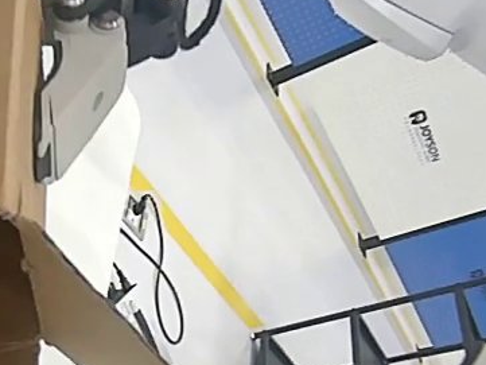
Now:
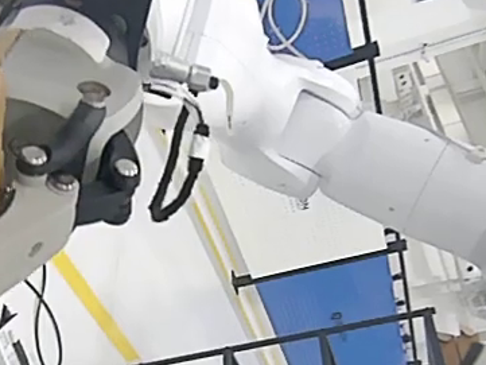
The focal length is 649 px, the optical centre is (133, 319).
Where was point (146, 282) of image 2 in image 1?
[267, 249]
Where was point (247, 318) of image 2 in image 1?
[376, 281]
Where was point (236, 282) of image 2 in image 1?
[363, 244]
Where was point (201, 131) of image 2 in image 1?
moved
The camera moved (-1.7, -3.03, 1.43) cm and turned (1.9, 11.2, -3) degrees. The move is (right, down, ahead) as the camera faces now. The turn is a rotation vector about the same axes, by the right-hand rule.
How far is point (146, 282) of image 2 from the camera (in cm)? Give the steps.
In image 1: (267, 249)
Lens distortion: small
Without the rotation = (267, 249) rotated by (-1.9, -11.2, 3) degrees = (141, 276)
Shift in y = 276 - 282 = -6 px, too small to triangulate
Estimated depth ≈ 273.9 cm
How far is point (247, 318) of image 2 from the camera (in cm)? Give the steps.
In image 1: (376, 281)
Lens distortion: small
Without the rotation = (376, 281) rotated by (-1.9, -11.2, 3) degrees = (240, 313)
Shift in x = 240 - 247 = -7 px, too small to triangulate
Estimated depth ≈ 413.9 cm
